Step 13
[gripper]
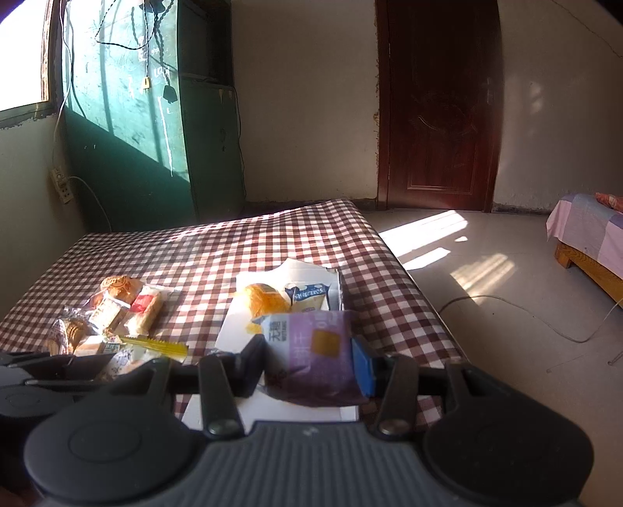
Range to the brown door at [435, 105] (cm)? Around 148.2cm.
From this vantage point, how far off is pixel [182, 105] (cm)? Around 78.9cm.
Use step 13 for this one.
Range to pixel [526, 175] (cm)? Around 172.5cm.
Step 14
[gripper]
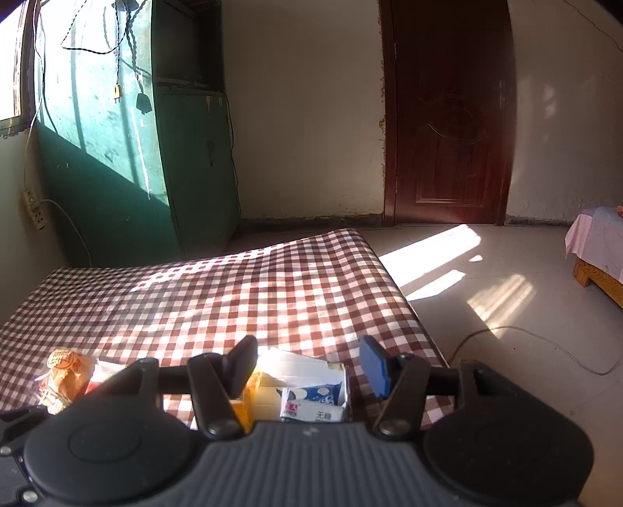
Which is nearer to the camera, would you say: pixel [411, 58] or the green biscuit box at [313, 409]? The green biscuit box at [313, 409].
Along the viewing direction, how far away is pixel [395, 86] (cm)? Around 129.0cm.
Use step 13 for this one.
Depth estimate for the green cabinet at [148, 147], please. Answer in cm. Around 85.2cm.
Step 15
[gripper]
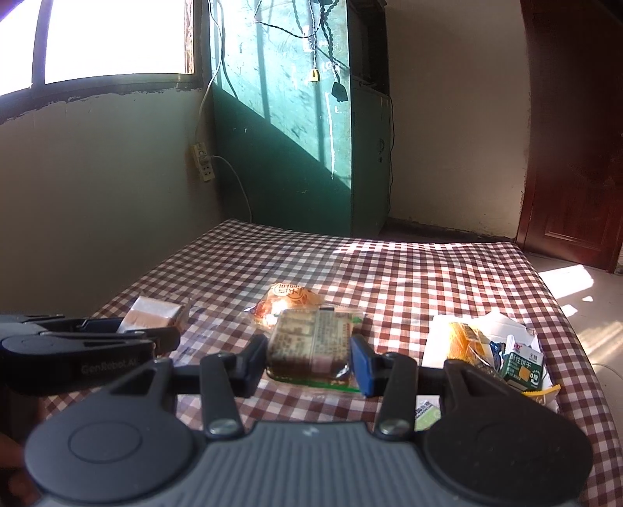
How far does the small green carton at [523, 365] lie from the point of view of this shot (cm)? Around 26.4cm.
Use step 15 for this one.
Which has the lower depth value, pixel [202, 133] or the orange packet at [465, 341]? The orange packet at [465, 341].
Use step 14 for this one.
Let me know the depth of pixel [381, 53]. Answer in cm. Around 119.2cm.
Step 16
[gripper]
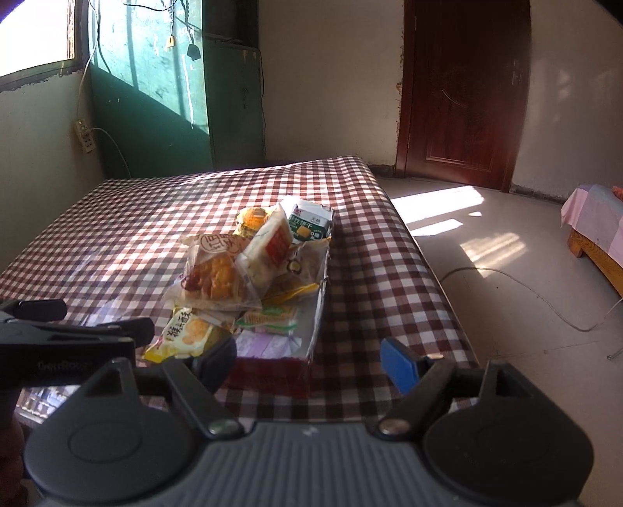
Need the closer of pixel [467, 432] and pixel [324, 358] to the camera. Pixel [467, 432].
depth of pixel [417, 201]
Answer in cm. Around 153.9cm.
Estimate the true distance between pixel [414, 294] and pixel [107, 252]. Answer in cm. Around 50.7cm.
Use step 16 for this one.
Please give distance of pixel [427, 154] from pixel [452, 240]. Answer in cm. Around 76.7cm.
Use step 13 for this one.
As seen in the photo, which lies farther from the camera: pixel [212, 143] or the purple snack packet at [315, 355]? Pixel [212, 143].
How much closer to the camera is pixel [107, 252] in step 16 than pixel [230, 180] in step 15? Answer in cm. 69.4cm.
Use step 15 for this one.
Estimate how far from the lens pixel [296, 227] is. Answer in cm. Around 111.5cm.
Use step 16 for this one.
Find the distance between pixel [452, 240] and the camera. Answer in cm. Around 124.9cm.
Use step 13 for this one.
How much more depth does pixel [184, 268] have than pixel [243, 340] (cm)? Around 17.0cm.
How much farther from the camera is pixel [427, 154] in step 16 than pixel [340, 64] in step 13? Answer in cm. 33.2cm.
